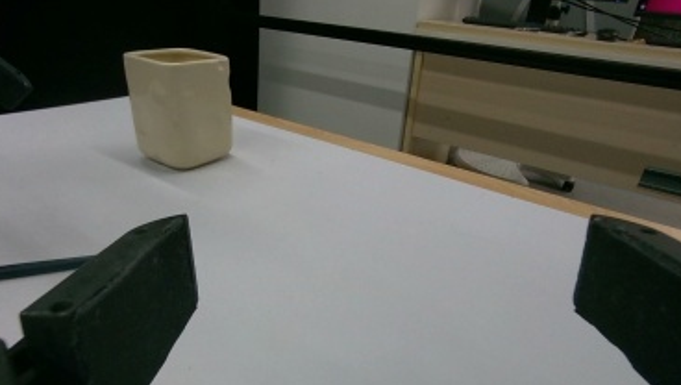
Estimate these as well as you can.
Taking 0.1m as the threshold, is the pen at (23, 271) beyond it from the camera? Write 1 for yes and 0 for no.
1
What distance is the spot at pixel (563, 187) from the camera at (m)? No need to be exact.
That's 2.00m.
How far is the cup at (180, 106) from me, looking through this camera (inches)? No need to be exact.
It's about 15in away.
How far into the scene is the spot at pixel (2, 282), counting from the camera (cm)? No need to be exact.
About 25cm.
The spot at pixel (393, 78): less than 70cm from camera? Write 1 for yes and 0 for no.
0
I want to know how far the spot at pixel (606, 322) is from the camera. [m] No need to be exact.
Maybe 0.08m.
